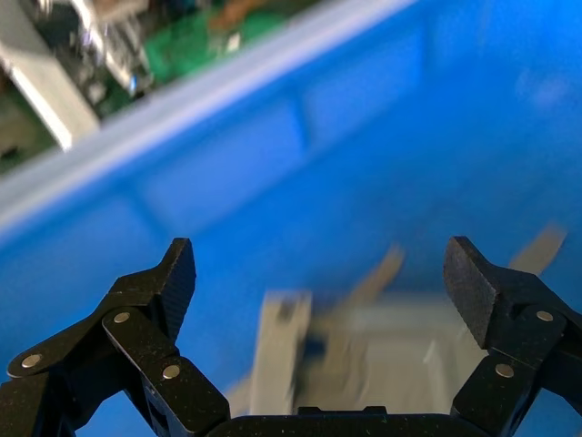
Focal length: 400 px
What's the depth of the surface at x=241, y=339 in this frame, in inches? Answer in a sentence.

From where the picture was taken, the surface at x=241, y=339 is about 9.2 in away.

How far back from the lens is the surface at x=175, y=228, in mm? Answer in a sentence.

From the lens, the surface at x=175, y=228 is about 272 mm away.

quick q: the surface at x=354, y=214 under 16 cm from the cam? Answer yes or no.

no

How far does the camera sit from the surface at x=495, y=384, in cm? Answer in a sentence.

Along the camera's viewing axis, the surface at x=495, y=384 is 8.0 cm out.

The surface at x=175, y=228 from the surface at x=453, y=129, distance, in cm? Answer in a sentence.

Taking depth into account, the surface at x=175, y=228 and the surface at x=453, y=129 are 21.9 cm apart.

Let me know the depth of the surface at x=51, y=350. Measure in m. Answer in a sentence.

The depth of the surface at x=51, y=350 is 0.095 m.

